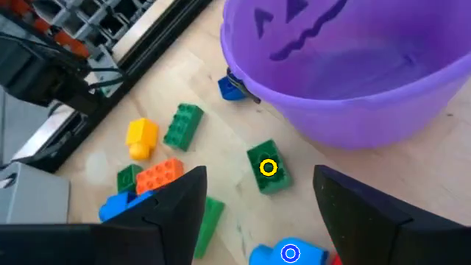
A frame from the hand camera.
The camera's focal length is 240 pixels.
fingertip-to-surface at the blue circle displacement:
Right 3.3 cm, down 10.3 cm, forward 5.1 cm
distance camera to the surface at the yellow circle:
24.3 cm
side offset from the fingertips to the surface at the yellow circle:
Right 2.2 cm
